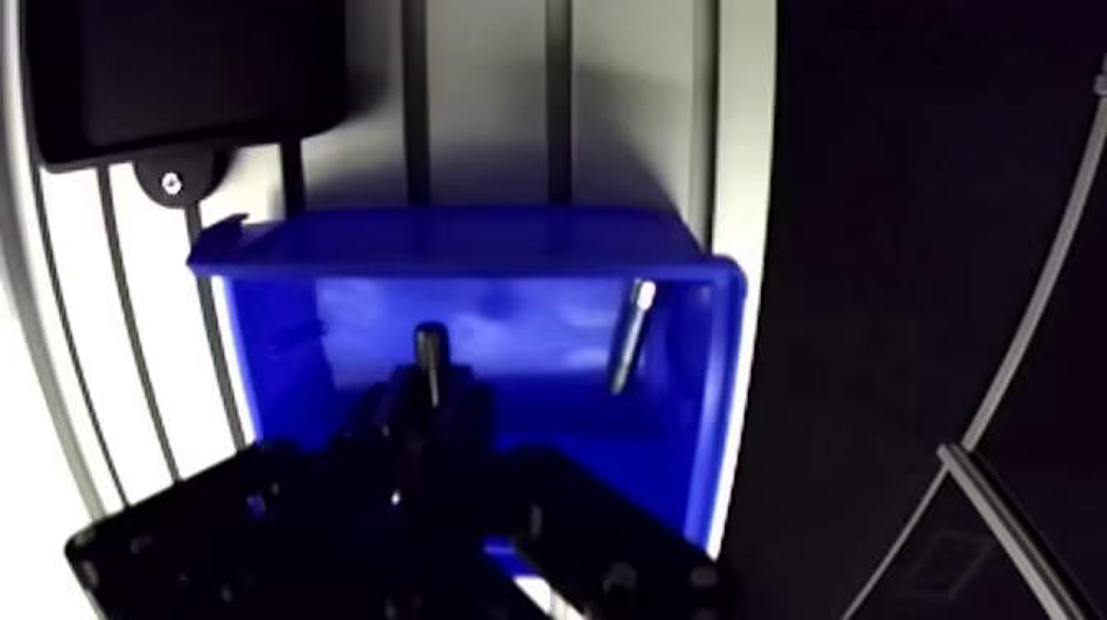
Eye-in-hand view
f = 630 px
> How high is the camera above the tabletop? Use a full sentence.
The lens's height over the tabletop is 21.8 centimetres.
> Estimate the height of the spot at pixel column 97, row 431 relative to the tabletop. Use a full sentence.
Measured up from the tabletop, the spot at pixel column 97, row 431 is at 0.0 centimetres.
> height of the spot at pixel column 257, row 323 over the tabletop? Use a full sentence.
The spot at pixel column 257, row 323 is 3.1 centimetres above the tabletop.
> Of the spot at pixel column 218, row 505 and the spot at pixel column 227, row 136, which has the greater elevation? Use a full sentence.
The one that's higher is the spot at pixel column 218, row 505.
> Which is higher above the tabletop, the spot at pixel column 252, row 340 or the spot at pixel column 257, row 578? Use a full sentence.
The one that's higher is the spot at pixel column 257, row 578.
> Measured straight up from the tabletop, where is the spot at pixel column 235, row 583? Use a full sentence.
The spot at pixel column 235, row 583 is 16.1 centimetres above the tabletop.
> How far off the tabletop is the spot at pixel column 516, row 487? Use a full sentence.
The spot at pixel column 516, row 487 is 11.7 centimetres above the tabletop.
